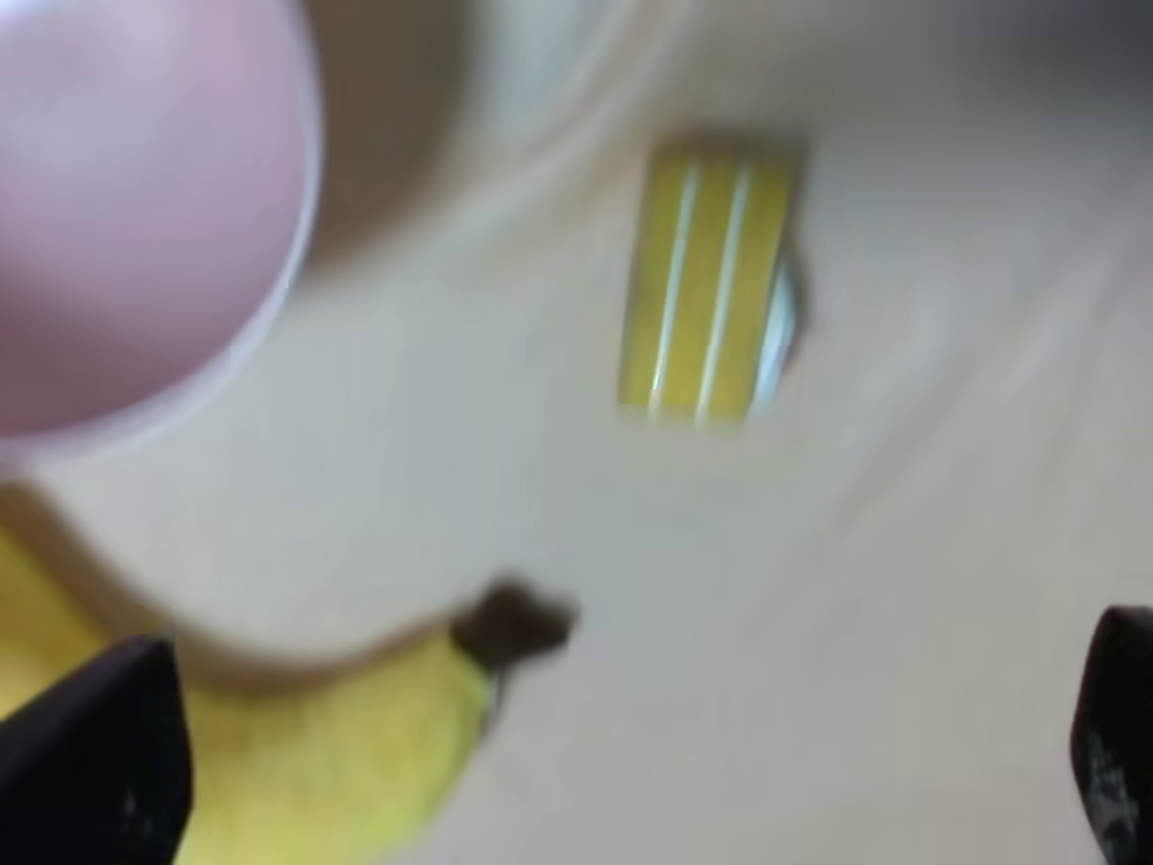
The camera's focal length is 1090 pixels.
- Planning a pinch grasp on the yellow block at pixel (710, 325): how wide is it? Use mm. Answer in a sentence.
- To fit around the yellow block at pixel (710, 325), the fingers should spread 40 millimeters.
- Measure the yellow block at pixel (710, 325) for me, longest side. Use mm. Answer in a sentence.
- Physically, the yellow block at pixel (710, 325) is about 69 millimeters in length.
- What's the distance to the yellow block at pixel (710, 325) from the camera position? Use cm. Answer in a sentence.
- The yellow block at pixel (710, 325) has a depth from the camera of 25.8 centimeters.
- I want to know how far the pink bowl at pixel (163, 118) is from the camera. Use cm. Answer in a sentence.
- The pink bowl at pixel (163, 118) appears at a camera distance of 26.4 centimeters.
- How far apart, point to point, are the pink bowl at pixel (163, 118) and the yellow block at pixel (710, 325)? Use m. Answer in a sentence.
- Measured in 3D, the distance from the pink bowl at pixel (163, 118) to the yellow block at pixel (710, 325) is 0.140 meters.
